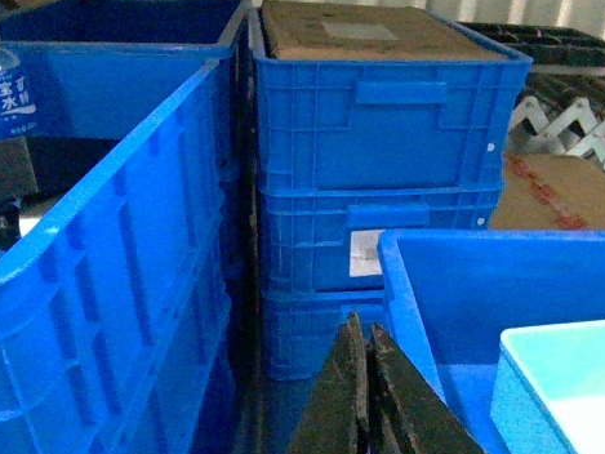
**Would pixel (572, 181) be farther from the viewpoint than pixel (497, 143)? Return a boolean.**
true

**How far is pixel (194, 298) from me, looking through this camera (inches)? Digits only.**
21.1

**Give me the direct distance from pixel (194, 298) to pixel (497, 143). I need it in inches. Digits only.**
16.1

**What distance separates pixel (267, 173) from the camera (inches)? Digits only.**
24.6

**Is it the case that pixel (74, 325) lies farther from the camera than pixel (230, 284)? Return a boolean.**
false

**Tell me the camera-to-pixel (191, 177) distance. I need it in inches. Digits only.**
19.5

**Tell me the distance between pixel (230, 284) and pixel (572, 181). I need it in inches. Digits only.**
27.5

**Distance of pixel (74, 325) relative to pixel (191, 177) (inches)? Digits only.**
9.7

